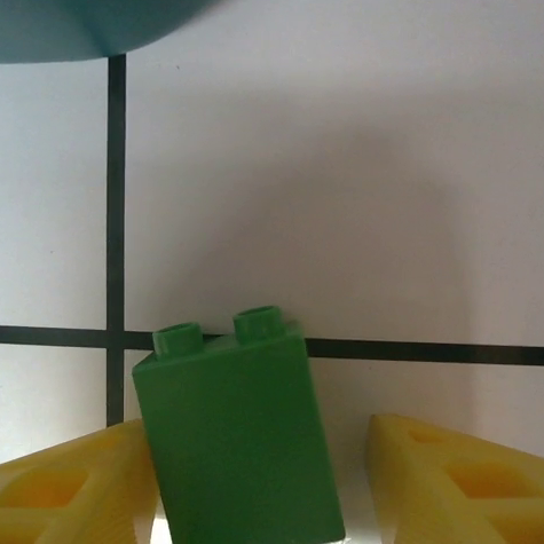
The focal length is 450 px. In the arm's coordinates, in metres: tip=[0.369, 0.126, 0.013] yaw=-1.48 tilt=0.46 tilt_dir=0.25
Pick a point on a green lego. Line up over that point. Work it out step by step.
Green lego: pixel (236, 435)
Going straight down, the gripper lands at: (261, 440)
Gap right in the image: about -0.003 m
Gap up in the image: about 0.006 m
Image right, in the arm's axes = (cos(yaw), sin(yaw)) = (cos(-1.48), sin(-1.48)) = (0.091, -0.996)
Image up, in the arm's axes = (-sin(yaw), cos(yaw)) = (0.996, 0.091)
Move = gap right * image right + gap up * image up = -0.003 * (0.091, -0.996) + 0.006 * (0.996, 0.091) = (0.006, 0.004) m
New position = tip + move = (0.369, 0.126) + (0.006, 0.004) = (0.375, 0.130) m
Distance to move = sqrt(0.006^2 + 0.004^2) = 0.007 m
Lined up before moving (within 0.02 m)? 0.007 < 0.02, so yes
